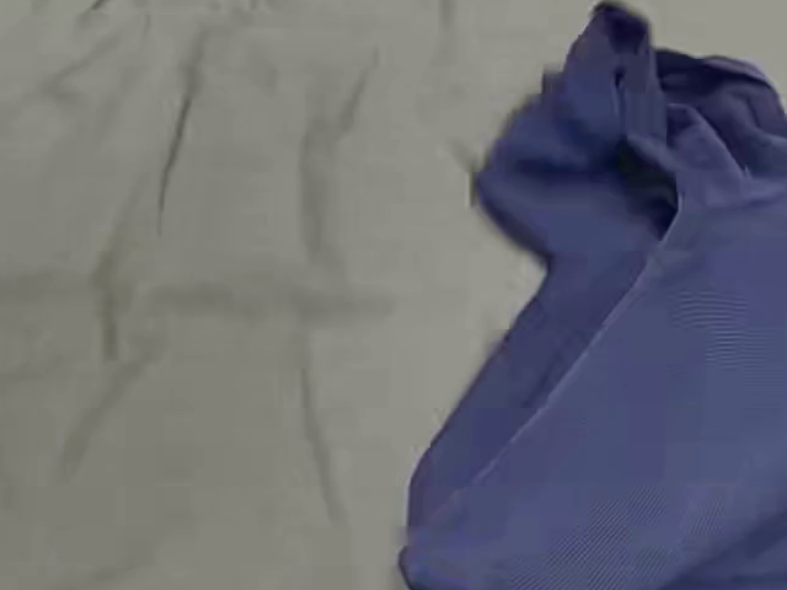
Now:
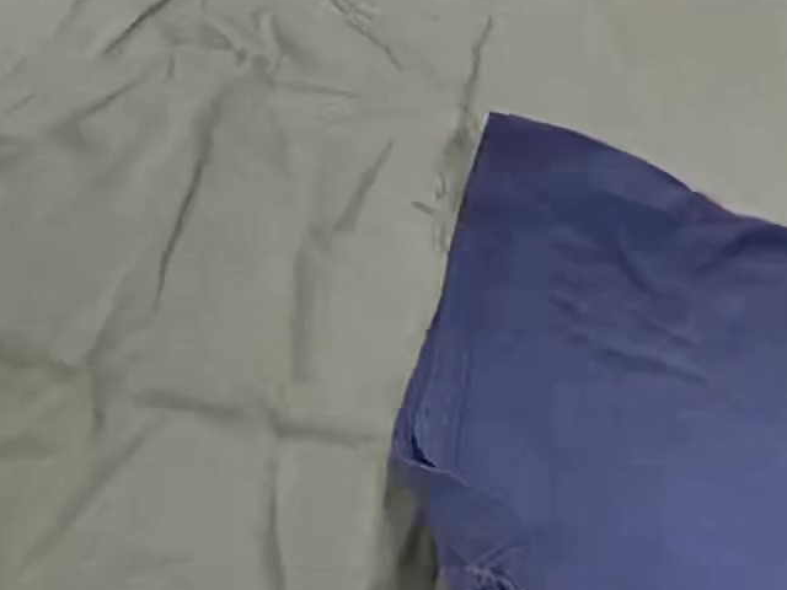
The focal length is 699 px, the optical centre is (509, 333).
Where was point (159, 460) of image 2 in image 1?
[178, 360]
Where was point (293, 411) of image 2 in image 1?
[315, 293]
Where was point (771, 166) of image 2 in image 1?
[755, 41]
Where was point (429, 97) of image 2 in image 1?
[408, 13]
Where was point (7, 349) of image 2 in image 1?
[9, 285]
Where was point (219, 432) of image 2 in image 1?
[240, 323]
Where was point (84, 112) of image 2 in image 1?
[65, 72]
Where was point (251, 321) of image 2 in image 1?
[260, 219]
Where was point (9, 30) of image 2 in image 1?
out of view
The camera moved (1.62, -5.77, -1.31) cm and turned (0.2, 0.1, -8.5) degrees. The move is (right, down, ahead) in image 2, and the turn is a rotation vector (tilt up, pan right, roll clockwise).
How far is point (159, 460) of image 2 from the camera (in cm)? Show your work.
Match in image 1: (178, 360)
Lens distortion: too large to triangulate
Depth ~ 25.4 cm
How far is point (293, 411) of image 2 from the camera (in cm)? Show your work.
Match in image 1: (315, 293)
Lens distortion: too large to triangulate
Depth ~ 27.9 cm
